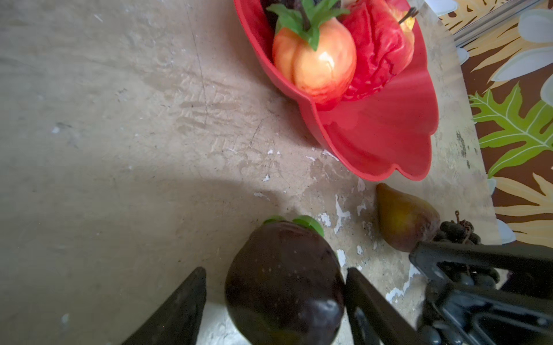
tcp to the brown pear-shaped fruit located at <404, 220> along the approach axis, how far
A. 3.8 centimetres
B. 7.5 centimetres
C. 1.9 centimetres
-> B. 7.5 centimetres
Is it a move to the right to line the TCP up with the brown pear-shaped fruit located at <404, 220>?
A. No
B. Yes
-> B. Yes
Compute the depth of the dark purple fruit located at <284, 284> in camera coordinates.
A. 8.0 centimetres
B. 5.7 centimetres
-> A. 8.0 centimetres
